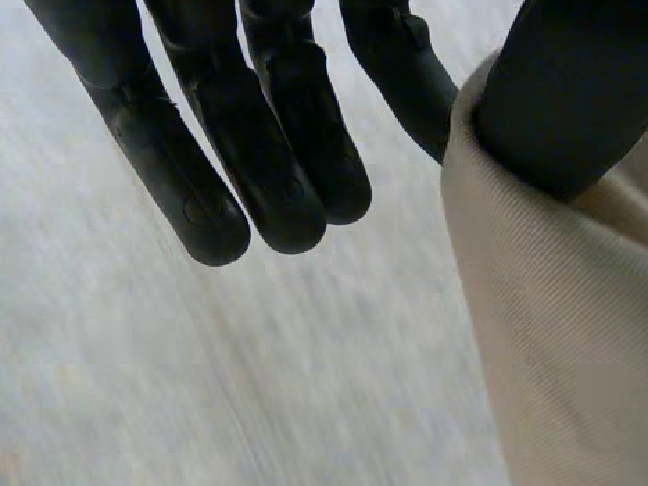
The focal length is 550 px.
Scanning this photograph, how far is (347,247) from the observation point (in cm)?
76.5

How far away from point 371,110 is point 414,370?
1.262 feet

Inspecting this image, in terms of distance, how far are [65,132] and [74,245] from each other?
13.9cm

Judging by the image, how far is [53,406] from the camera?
0.634m

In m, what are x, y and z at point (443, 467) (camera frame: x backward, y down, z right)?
(-0.736, 0.310, 0.165)

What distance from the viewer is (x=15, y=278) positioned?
0.647 m

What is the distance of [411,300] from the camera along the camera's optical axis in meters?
0.776

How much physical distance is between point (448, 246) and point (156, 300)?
0.419 m

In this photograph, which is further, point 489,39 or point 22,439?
point 489,39

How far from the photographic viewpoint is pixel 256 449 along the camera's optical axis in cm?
68.1

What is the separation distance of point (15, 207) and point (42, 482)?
316mm

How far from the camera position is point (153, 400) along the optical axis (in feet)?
2.169

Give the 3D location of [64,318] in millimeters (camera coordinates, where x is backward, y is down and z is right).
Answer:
(-653, 89, -304)

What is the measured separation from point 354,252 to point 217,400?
0.268 meters

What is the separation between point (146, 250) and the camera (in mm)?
690

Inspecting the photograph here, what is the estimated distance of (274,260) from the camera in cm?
73.3

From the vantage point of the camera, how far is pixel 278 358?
2.330ft

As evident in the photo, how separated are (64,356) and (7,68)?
1.148 ft

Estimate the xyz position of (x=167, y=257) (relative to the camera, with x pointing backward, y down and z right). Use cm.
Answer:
(-69.4, 1.9, -19.6)
